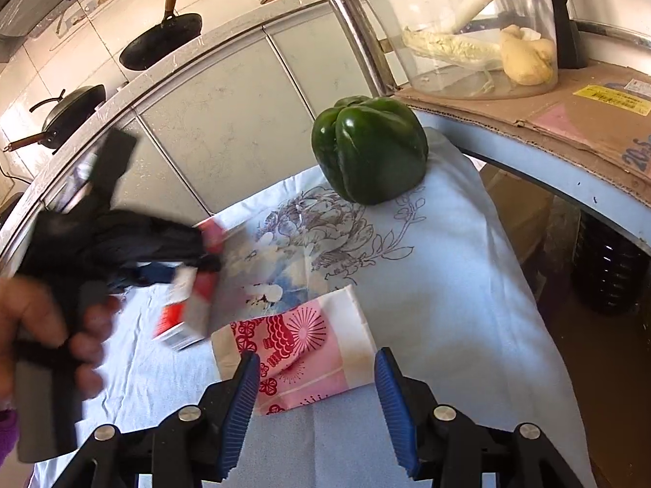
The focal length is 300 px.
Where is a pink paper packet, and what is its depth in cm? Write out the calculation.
Location: (296, 348)
Edges: (283, 313), (312, 403)
Size in pixels = √((312 − 283)² + (403 − 313)²) = 95 px
Physical size ≈ 5.0 cm
Depth = focal length × physical size ÷ size in pixels = 300 × 5.0 ÷ 95 = 15.8 cm
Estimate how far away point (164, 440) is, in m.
0.064
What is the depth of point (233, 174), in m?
0.781
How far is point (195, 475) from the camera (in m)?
0.058
